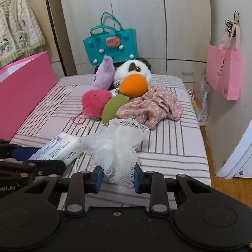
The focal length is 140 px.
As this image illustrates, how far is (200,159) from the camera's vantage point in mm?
178

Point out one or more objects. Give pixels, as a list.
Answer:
- white mesh bath puff (117, 147)

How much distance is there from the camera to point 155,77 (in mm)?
375

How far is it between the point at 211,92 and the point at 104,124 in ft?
3.35

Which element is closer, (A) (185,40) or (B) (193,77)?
(A) (185,40)

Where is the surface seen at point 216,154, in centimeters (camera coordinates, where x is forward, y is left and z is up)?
(84.4, -62.9, -18.8)

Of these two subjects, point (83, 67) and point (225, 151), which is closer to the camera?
point (225, 151)

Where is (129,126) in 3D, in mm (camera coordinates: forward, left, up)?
(155, -4, -1)

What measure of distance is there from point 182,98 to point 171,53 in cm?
82.4

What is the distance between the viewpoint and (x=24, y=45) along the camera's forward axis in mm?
775

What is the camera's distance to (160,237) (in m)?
0.04

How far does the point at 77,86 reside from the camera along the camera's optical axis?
14.32 inches

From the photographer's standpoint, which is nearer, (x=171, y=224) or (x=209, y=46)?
(x=171, y=224)

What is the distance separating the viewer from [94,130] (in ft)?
0.76

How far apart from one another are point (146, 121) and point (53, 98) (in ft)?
0.83

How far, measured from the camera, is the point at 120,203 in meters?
0.14

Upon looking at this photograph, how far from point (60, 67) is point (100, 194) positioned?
1311mm

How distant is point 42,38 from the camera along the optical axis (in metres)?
0.86
